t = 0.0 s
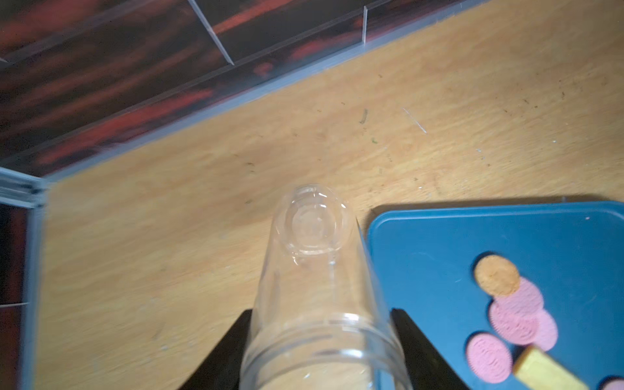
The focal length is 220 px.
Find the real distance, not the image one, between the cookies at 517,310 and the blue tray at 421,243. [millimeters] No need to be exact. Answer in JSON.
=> {"estimate_mm": 111}
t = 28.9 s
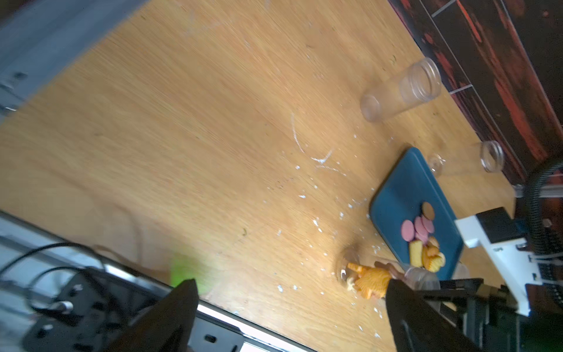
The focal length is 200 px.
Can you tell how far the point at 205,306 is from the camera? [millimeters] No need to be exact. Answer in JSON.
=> {"estimate_mm": 252}
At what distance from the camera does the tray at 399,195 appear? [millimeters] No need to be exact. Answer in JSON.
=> {"estimate_mm": 437}
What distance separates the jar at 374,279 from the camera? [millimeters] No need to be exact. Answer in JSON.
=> {"estimate_mm": 277}
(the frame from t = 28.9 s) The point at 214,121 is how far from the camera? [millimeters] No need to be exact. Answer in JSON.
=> {"estimate_mm": 277}
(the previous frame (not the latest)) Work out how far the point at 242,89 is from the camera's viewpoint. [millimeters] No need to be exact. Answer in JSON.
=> {"estimate_mm": 366}
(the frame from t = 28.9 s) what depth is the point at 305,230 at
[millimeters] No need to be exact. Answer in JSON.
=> {"estimate_mm": 328}
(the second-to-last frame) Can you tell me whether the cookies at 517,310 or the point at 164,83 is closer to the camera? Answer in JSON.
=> {"estimate": "cookies at 517,310"}
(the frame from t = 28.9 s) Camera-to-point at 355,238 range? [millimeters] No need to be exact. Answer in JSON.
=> {"estimate_mm": 373}
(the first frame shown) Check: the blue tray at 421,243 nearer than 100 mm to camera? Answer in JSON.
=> {"estimate": false}
